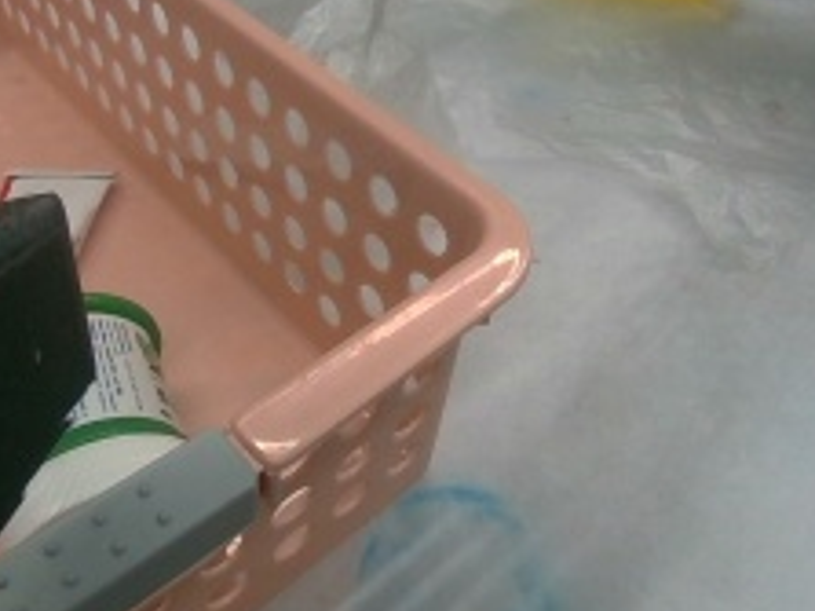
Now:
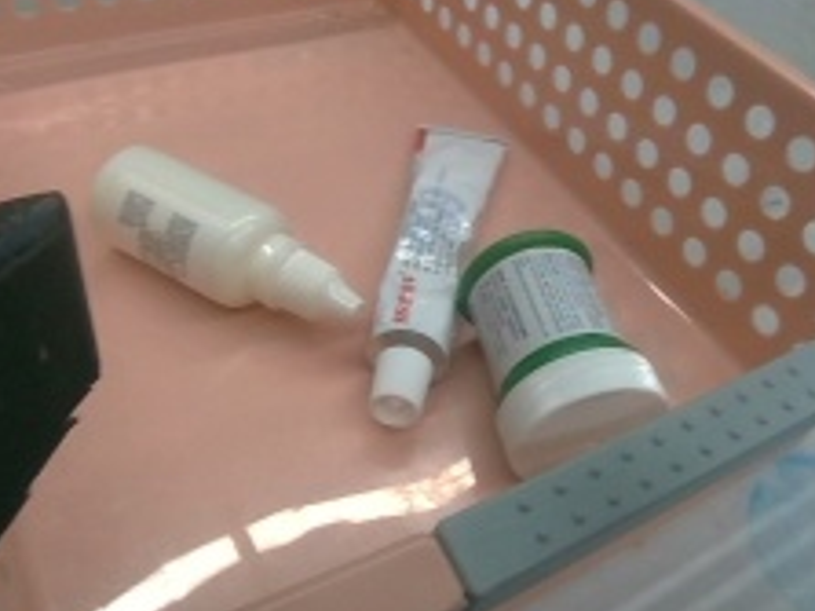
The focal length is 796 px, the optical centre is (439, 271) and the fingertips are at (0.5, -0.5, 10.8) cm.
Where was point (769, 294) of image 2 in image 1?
[360, 317]
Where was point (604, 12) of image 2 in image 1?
[151, 19]
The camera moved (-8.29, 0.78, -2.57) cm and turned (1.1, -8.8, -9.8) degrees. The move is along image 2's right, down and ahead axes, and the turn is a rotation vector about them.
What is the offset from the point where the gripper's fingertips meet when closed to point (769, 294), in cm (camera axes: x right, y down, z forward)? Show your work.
Same point in image 1: (360, 317)
Lens distortion: small
Without the rotation = (360, 317) rotated by (-1.1, 8.8, 9.8) degrees = (474, 328)
Shift in x = 474 - 769 = -295 px
Pixels from centre = 474 - 439 = 35 px
Depth = (focal length · move right - pixels from centre · move ahead) / shift = (796 · (-8.29) - 35 · (-2.57)) / (-295) = (-6598.84 - (-89.95)) / (-295) = -6508.89 / (-295) = 22.1 cm
Right of the camera = (x - centre x) · depth / focal length = (769 - 439) · 22.1 / 796 = 9.2 cm
Down from the camera = (y - centre y) · depth / focal length = (294 - 271) · 22.1 / 796 = 0.6 cm
From the fingertips = (right, down, depth) - fingertips = (9.2, 0.6, 22.1) - (0.5, -0.5, 10.8) = (8.7, 1.1, 11.3) cm
Between the fingers? no
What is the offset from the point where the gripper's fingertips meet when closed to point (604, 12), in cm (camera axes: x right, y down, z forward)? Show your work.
Same point in image 1: (151, 19)
Lens distortion: small
Without the rotation = (151, 19) rotated by (-1.1, 8.8, 9.8) degrees = (327, 12)
Shift in x = 327 - 604 = -277 px
Pixels from centre = 327 - 439 = -112 px
Depth = (focal length · move right - pixels from centre · move ahead) / shift = (796 · (-8.29) - (-112) · (-2.57)) / (-277) = (-6598.84 - 287.84) / (-277) = -6886.68 / (-277) = 24.9 cm
Right of the camera = (x - centre x) · depth / focal length = (604 - 439) · 24.9 / 796 = 5.2 cm
Down from the camera = (y - centre y) · depth / focal length = (12 - 271) · 24.9 / 796 = -8.1 cm
From the fingertips = (right, down, depth) - fingertips = (5.2, -8.1, 24.9) - (0.5, -0.5, 10.8) = (4.7, -7.6, 14.1) cm
Between the fingers? no
